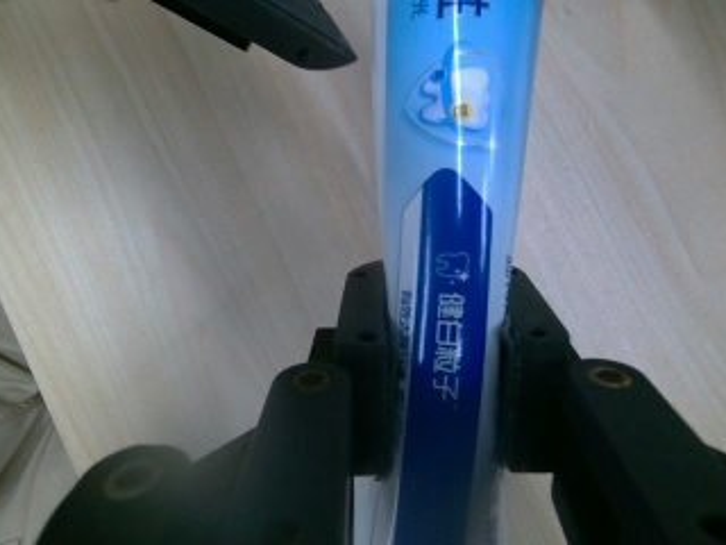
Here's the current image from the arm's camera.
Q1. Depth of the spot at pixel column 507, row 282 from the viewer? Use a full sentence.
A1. The spot at pixel column 507, row 282 sits 7.3 cm from the camera.

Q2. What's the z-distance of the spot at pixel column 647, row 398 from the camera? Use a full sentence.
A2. The image puts the spot at pixel column 647, row 398 at a depth of 6.5 cm.

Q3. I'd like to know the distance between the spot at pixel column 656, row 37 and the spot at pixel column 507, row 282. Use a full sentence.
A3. As the crow flies, the spot at pixel column 656, row 37 to the spot at pixel column 507, row 282 is 13.7 cm.

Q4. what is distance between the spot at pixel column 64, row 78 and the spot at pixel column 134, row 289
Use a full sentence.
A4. The spot at pixel column 64, row 78 and the spot at pixel column 134, row 289 sit about 8.3 cm from each other.

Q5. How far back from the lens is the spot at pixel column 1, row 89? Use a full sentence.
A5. The camera sees the spot at pixel column 1, row 89 at a depth of 19.3 cm.

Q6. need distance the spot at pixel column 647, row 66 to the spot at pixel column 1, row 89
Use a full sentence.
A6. The direct distance between the spot at pixel column 647, row 66 and the spot at pixel column 1, row 89 works out to 23.4 cm.

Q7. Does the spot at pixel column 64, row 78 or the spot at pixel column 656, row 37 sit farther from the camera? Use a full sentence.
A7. From the camera's viewpoint, the farther of the spot at pixel column 64, row 78 and the spot at pixel column 656, row 37 is the spot at pixel column 64, row 78.

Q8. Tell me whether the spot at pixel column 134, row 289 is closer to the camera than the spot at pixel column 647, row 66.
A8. No

